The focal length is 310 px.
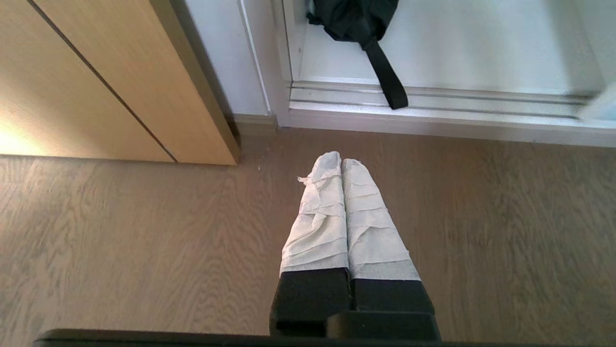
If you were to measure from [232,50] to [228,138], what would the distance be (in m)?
0.194

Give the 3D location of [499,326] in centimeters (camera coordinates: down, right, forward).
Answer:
(30.9, 39.5, 64.2)

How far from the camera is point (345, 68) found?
853 mm

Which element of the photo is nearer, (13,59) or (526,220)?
(13,59)

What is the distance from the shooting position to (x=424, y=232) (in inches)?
28.79

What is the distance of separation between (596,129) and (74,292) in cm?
129.5

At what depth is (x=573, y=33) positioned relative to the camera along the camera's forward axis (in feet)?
2.870

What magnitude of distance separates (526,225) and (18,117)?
115.9 centimetres

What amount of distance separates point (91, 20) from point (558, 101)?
1002 millimetres

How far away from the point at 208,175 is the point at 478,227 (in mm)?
676

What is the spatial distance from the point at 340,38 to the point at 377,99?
0.691ft

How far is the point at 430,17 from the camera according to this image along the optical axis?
0.914m

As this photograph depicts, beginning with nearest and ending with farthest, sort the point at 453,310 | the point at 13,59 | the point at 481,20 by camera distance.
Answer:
the point at 13,59 → the point at 453,310 → the point at 481,20

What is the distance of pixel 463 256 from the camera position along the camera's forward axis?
70.5 cm

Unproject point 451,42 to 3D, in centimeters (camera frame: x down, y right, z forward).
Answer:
(-38.1, 40.1, 87.3)

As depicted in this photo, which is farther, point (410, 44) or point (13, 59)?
point (410, 44)

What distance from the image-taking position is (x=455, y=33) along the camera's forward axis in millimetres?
886

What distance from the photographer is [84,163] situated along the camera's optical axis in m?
0.828

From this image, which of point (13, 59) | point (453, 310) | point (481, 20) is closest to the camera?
point (13, 59)

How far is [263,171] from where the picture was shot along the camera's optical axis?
2.658 feet

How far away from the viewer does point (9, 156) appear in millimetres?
848

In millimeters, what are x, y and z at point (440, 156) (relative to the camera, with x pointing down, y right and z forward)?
(-55, 343, 814)
